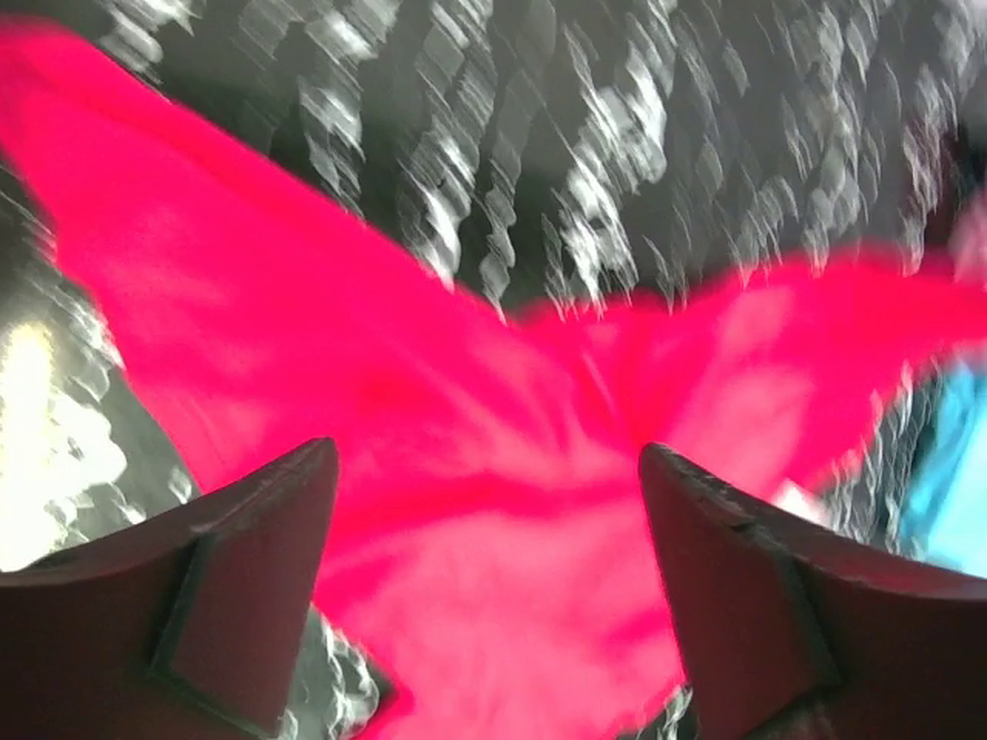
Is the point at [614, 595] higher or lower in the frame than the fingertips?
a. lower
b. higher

a

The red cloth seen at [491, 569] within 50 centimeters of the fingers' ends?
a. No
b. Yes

b

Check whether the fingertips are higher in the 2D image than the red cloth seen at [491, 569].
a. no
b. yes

b

